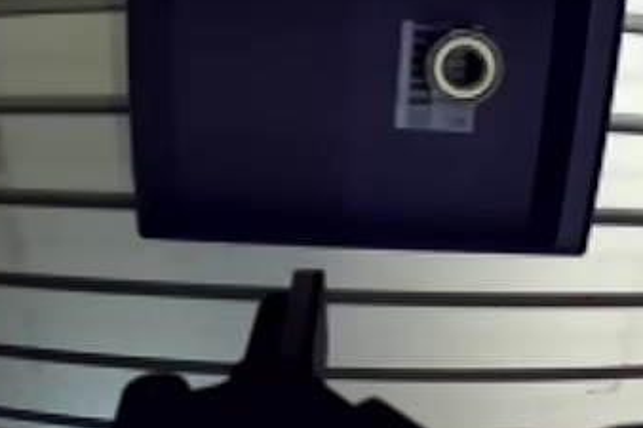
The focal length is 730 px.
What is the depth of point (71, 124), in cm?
33.4
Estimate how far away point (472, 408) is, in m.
0.408
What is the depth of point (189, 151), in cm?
33.6
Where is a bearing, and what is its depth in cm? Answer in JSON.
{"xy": [465, 67], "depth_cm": 32.1}
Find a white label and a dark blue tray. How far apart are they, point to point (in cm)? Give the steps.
White label: at (413, 103), depth ≈ 32.9 cm
Dark blue tray: at (280, 103), depth ≈ 32.9 cm
Difference across the image ≈ 6.0 cm
Depth difference = 32.9 - 32.9 = 0.0 cm
Total distance = √(difference across the image² + depth difference²) = √(6.0² + 0.0²) = 6.0 cm
